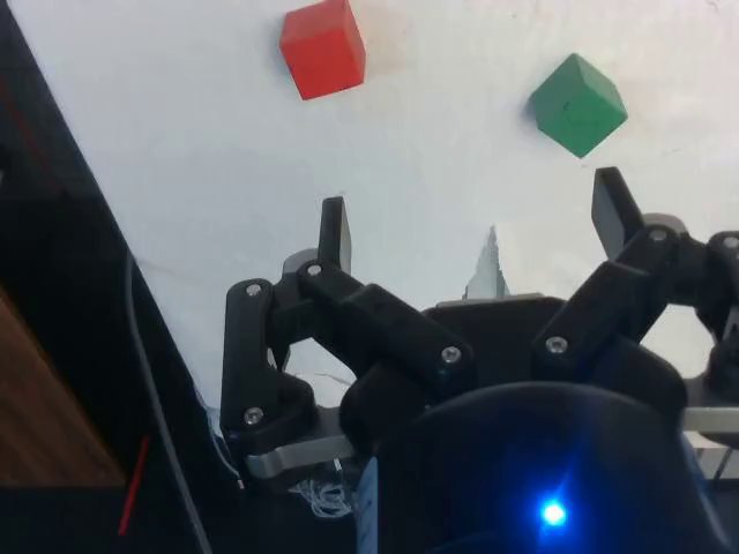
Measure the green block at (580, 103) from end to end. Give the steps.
Physical size: about 6.6 cm
Edges: (549, 136), (606, 77)
Size in the image = sqrt((606 - 549)^2 + (136 - 77)^2) = 82 px
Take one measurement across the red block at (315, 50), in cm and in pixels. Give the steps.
Physical size: about 5.9 cm
Edges: (286, 60), (359, 37)
Size in the image = sqrt((359 - 286)^2 + (60 - 37)^2) = 77 px
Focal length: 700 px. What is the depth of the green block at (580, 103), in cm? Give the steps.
Depth = focal length * physical size / size in the image = 700 * 6.6 / 82 = 56.3 cm
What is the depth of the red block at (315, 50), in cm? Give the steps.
Depth = focal length * physical size / size in the image = 700 * 5.9 / 77 = 53.6 cm
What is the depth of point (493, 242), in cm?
70.4
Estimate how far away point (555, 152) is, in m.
0.626
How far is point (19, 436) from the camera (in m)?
1.079
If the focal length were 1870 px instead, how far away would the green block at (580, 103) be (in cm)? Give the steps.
Depth = focal length * physical size / size in the image = 1870 * 6.6 / 82 = 150.5 cm
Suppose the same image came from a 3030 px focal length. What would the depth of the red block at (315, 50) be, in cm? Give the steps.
Depth = focal length * physical size / size in the image = 3030 * 5.9 / 77 = 232.2 cm
